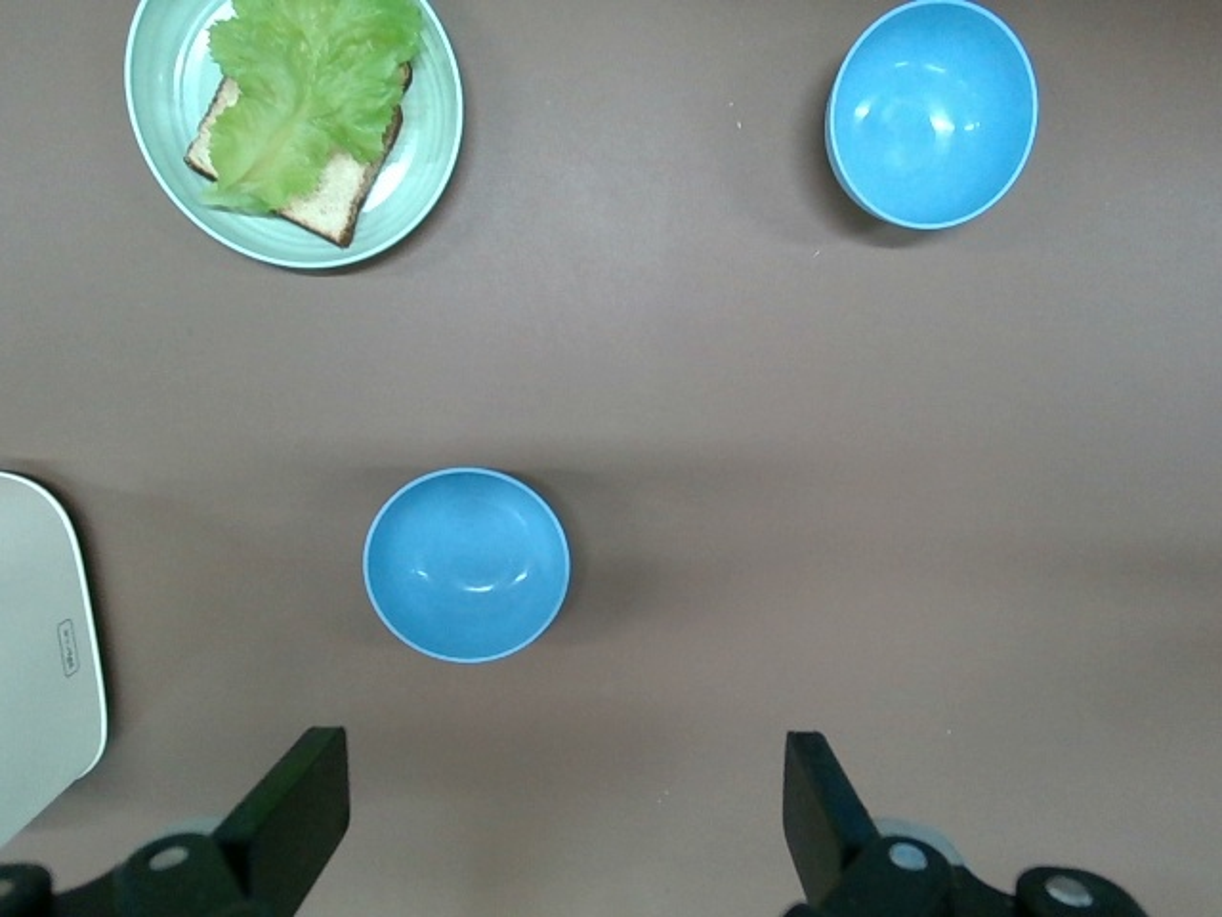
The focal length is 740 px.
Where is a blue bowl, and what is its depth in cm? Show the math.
Pixel: (936, 100)
Opposite edges: (835, 80), (1032, 146)
Size in pixels = √((1032 - 835)² + (146 - 80)²) = 208 px
Actual size ≈ 12.9 cm
Depth = focal length · actual size / size in pixels = 740 · 12.9 / 208 = 45.9 cm
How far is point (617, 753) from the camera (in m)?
0.581
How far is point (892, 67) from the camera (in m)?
0.477
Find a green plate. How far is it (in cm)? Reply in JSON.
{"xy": [172, 75], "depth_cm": 45.4}
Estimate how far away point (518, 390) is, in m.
0.518
